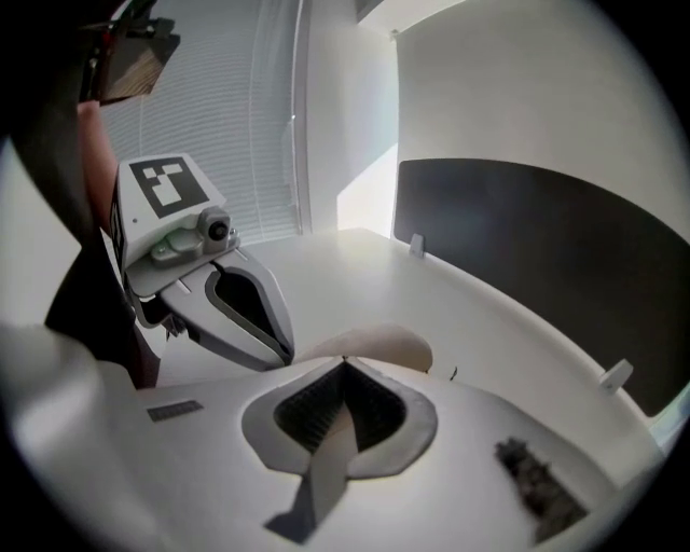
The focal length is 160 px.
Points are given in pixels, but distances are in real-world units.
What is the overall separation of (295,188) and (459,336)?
2.123 feet

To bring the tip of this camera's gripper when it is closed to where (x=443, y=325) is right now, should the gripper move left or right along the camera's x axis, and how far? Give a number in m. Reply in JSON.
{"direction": "right", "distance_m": 0.153}

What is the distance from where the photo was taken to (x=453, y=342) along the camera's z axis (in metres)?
0.19

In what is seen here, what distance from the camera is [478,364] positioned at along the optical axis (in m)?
0.16

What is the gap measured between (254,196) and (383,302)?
569mm

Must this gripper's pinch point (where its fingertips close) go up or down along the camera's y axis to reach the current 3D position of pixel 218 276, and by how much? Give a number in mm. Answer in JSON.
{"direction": "up", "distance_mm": 51}

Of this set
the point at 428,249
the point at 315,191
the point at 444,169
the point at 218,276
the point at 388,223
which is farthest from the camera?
the point at 388,223

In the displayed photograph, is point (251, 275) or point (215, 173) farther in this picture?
point (215, 173)

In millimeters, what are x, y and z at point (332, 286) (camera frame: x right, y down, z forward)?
(-29, 23, 313)

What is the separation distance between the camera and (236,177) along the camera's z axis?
455 millimetres

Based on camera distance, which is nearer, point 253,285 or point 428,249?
point 253,285

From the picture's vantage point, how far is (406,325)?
22.6 centimetres

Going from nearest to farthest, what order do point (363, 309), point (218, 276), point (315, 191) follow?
1. point (218, 276)
2. point (363, 309)
3. point (315, 191)

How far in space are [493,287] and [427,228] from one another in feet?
0.68

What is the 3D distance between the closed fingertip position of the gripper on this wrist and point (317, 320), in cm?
13.4

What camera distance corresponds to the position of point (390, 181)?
0.67 m

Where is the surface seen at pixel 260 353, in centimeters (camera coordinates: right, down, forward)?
(-6.2, 5.6, 10.1)

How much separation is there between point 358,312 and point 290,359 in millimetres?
150

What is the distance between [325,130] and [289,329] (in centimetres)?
67.4

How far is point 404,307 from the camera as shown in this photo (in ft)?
0.85

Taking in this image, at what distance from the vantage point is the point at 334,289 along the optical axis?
0.30 meters

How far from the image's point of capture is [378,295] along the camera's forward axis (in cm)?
28.7

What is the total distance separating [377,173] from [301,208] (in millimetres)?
363

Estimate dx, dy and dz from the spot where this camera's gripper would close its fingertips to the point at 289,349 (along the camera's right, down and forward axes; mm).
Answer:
(-39, 7, 12)

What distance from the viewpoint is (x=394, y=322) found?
0.23m

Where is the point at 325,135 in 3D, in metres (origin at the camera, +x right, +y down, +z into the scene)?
(-0.083, -0.513, 0.490)
